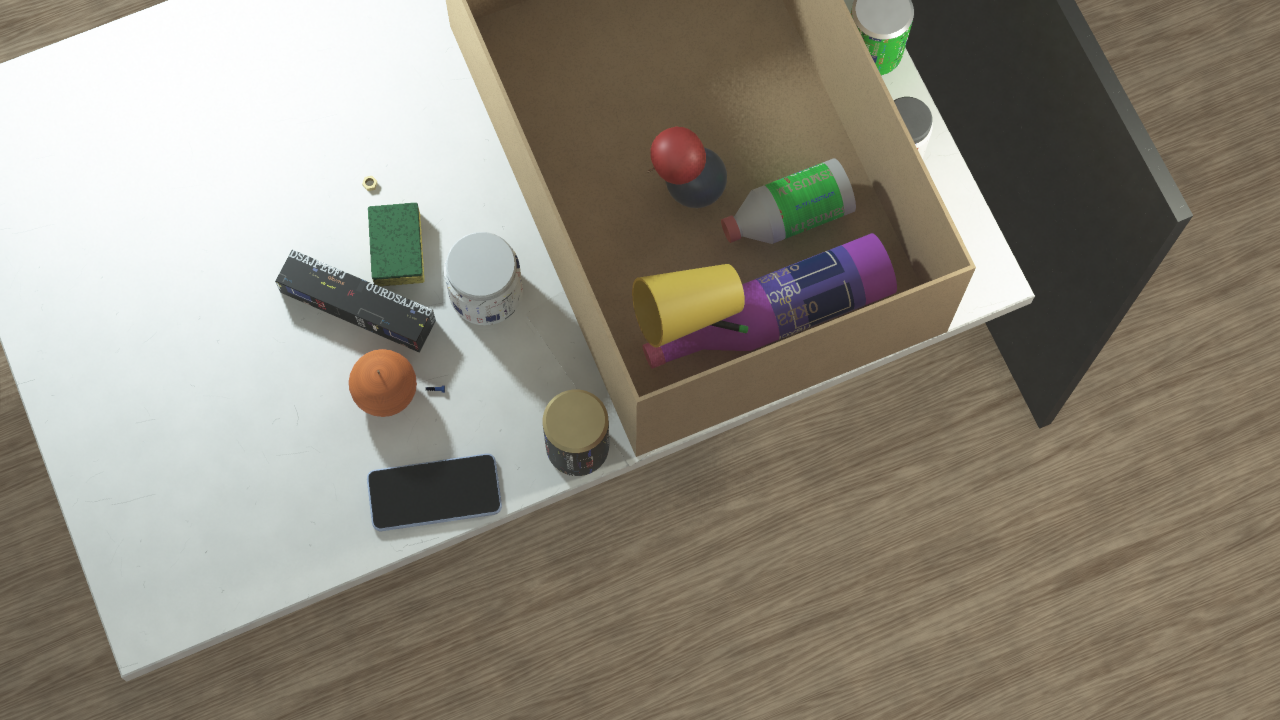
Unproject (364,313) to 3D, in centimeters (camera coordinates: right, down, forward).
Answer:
(-32.2, -5.4, 247.7)

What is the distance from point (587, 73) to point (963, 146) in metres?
0.717

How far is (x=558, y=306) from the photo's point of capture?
8.277 feet

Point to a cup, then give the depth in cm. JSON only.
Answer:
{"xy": [685, 301], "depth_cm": 234.8}

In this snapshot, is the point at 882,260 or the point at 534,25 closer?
the point at 882,260

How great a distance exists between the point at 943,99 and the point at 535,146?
0.773m

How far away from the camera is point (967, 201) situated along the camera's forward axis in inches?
101.09

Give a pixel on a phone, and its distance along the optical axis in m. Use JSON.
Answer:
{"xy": [434, 492], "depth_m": 2.444}

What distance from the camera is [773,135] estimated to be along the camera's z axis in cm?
258.9

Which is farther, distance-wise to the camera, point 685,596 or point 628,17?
point 685,596

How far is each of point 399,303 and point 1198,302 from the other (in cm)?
144.5

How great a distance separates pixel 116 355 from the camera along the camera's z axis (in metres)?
2.502

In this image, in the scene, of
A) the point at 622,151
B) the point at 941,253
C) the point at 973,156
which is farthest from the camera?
the point at 973,156

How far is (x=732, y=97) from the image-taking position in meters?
2.604

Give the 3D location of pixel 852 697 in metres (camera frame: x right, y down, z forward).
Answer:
(0.315, 0.501, 3.147)

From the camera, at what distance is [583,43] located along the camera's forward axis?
2626 mm

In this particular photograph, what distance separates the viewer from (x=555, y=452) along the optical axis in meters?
2.387

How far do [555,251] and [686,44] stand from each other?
351 mm

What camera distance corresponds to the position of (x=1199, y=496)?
324.4 cm
